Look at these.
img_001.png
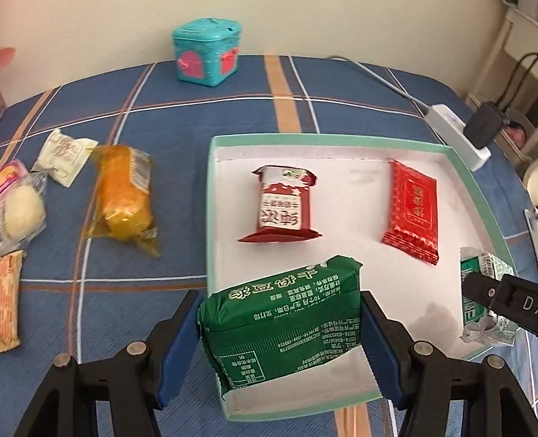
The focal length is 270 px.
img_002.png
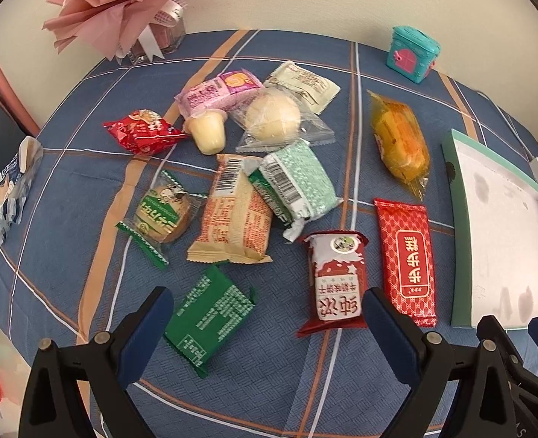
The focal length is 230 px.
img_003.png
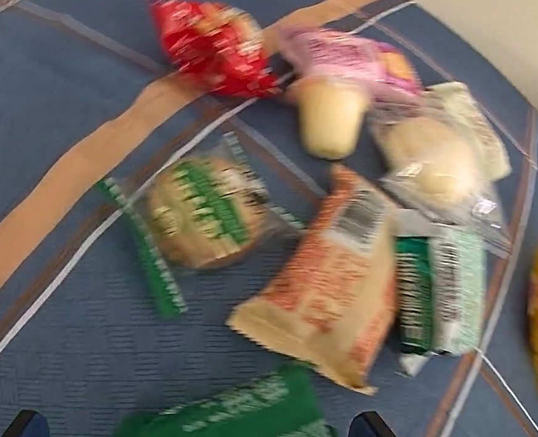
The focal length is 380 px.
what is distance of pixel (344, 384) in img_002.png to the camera 0.143 m.
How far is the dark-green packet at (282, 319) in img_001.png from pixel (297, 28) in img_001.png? 0.466 m.
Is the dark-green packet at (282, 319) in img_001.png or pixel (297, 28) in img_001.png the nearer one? The dark-green packet at (282, 319) in img_001.png.
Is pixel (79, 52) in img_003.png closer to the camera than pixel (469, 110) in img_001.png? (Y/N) Y.
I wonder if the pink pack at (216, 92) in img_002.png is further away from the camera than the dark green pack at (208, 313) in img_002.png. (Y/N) Y.
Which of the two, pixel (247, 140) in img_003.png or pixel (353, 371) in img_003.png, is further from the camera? Pixel (247, 140) in img_003.png.
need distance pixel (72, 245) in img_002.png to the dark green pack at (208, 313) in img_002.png 0.196 m.
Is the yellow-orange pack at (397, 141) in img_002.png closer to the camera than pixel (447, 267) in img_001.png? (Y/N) Y.
